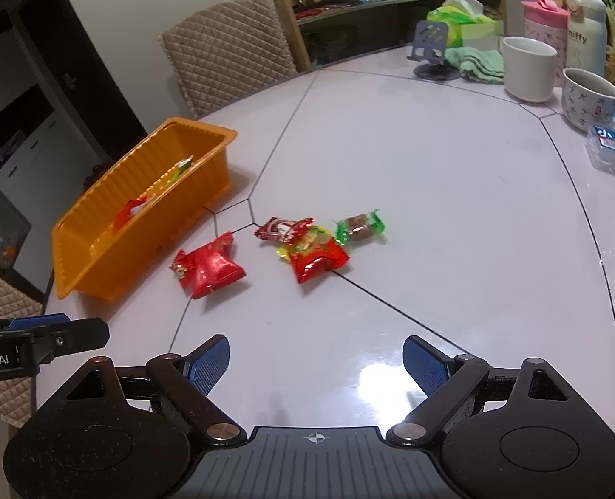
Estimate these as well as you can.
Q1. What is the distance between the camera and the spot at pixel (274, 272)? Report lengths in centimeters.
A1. 28.6 centimeters

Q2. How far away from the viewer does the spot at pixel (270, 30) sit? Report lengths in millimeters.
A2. 952 millimeters

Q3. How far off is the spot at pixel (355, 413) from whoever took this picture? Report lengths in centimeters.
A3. 19.1 centimeters

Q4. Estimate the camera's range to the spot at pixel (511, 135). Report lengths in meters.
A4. 0.313 meters

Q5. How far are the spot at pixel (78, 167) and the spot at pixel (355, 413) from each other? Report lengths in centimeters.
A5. 318.8 centimeters

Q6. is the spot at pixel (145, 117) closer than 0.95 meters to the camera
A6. no

